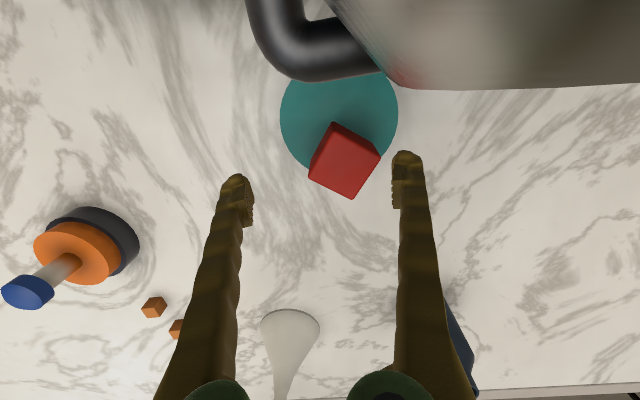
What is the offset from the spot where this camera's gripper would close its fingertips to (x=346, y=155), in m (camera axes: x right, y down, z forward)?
(0.021, -0.020, 0.023)

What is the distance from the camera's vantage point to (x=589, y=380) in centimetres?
50.5

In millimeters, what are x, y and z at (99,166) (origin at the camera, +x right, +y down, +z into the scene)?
(-278, -42, 309)

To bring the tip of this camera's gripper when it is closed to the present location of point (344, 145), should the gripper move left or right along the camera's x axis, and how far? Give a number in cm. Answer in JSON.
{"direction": "right", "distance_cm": 1.9}

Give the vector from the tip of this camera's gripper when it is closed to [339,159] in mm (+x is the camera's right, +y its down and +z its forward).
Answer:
(16, -17, 25)

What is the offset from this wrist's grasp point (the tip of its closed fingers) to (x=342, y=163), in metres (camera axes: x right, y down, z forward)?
(0.018, -0.014, 0.026)

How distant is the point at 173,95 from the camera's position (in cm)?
26.8

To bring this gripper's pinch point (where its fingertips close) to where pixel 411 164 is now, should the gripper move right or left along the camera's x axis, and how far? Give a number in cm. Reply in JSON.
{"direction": "right", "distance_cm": 5.4}

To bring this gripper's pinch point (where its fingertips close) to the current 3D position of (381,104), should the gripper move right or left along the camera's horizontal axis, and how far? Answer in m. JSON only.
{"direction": "right", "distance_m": 0.055}

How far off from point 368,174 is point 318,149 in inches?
2.00

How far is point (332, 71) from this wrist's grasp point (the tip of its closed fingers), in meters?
0.090

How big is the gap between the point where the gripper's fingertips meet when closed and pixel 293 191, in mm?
150

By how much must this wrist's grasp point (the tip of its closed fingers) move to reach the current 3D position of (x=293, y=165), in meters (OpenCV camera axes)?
(-0.033, -0.027, 0.129)

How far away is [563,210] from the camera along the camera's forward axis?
1.058ft

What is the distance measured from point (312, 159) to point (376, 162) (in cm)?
6.1

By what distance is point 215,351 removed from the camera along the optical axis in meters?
0.063

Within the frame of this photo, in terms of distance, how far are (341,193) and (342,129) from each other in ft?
0.180

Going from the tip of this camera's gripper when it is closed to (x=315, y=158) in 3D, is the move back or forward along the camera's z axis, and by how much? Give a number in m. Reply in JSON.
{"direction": "forward", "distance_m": 0.037}

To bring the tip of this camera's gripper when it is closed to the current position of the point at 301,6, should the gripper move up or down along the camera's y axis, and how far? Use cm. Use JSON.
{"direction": "up", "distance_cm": 5.0}

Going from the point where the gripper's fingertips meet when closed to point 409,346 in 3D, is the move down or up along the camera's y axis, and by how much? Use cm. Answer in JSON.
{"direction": "down", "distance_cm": 4.9}
